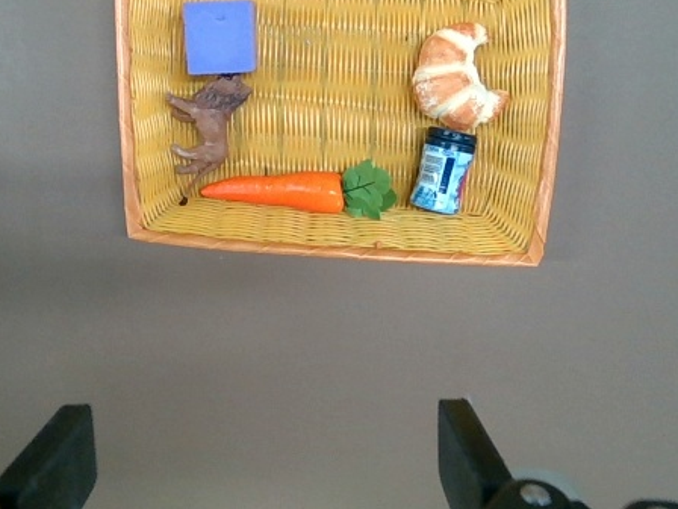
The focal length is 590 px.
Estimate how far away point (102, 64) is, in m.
0.579
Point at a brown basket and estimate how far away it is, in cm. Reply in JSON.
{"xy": [350, 3], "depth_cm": 56.0}
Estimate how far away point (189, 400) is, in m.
0.631
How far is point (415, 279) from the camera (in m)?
0.605
